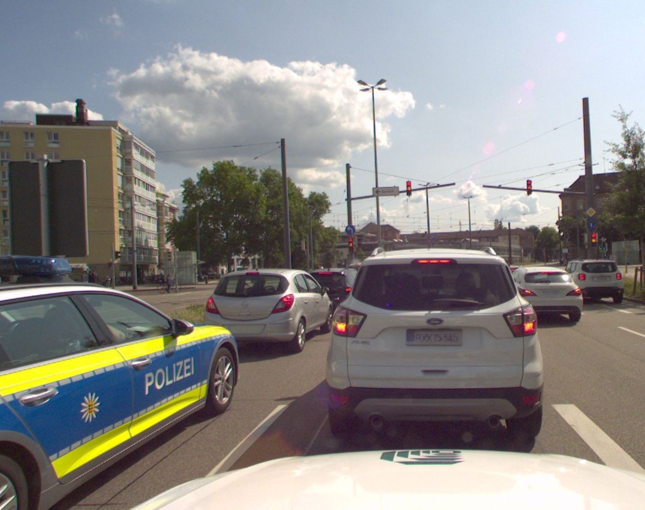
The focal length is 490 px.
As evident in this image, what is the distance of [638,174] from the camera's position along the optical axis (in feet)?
58.8

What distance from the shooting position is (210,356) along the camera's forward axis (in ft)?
15.9

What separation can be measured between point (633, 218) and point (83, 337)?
64.2ft

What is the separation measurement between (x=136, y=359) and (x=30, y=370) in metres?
0.85

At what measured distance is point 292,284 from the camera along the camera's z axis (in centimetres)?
909

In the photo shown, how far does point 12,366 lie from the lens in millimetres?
2986

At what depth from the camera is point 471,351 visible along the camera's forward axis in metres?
3.54

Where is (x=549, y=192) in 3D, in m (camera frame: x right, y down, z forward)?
(13.11, -3.55, 26.46)

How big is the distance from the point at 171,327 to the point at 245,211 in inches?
3078

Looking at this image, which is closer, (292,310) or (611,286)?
(292,310)

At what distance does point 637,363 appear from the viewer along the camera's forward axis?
6623 mm

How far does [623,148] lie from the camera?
59.5 ft

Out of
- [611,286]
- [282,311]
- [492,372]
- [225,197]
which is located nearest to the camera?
[492,372]

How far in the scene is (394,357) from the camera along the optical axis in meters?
3.63

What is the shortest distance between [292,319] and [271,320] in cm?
37

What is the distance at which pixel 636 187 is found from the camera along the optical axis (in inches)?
690

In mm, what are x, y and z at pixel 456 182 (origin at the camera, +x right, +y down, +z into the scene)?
(8514, -4443, 29805)

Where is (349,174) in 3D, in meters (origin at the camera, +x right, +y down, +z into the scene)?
(1.77, -4.48, 28.22)

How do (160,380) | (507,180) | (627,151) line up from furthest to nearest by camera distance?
(507,180)
(627,151)
(160,380)

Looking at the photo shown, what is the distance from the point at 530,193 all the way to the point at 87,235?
77.3 feet

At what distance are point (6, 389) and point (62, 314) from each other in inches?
38.2

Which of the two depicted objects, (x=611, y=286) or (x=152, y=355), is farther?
(x=611, y=286)

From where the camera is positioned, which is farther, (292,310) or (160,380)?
(292,310)
